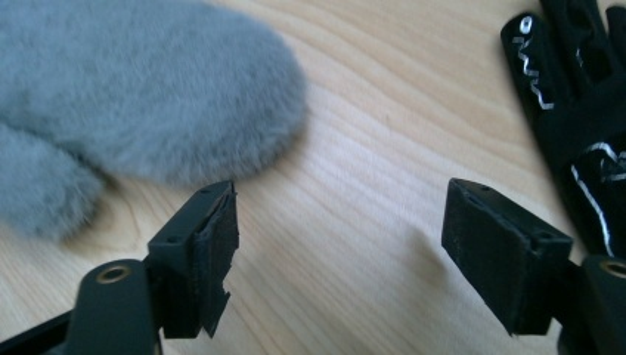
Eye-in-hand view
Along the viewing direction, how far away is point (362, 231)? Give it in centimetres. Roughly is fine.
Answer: 12cm.
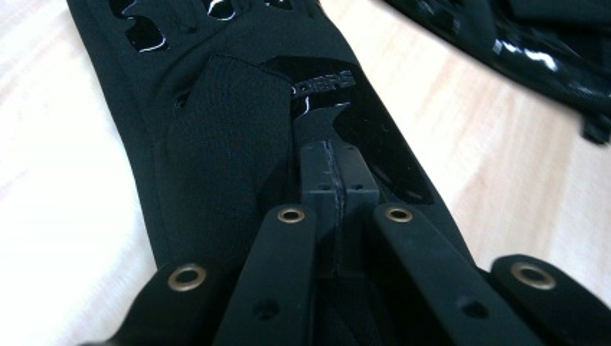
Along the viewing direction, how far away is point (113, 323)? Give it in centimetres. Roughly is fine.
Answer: 9cm.
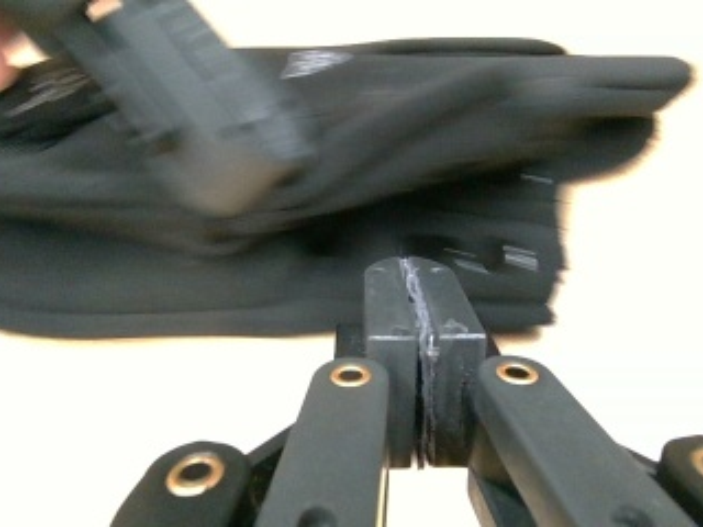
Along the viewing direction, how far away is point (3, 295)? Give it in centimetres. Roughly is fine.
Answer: 15cm.
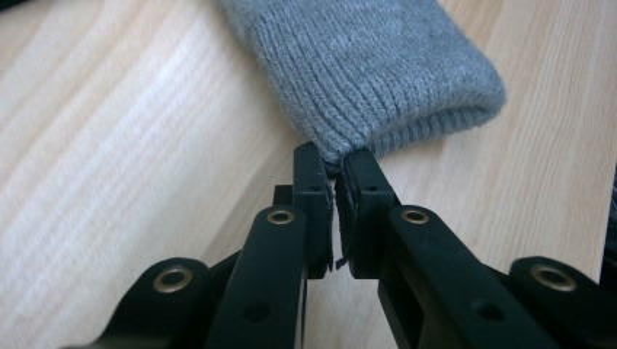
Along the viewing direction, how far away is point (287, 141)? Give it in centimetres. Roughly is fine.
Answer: 12cm.
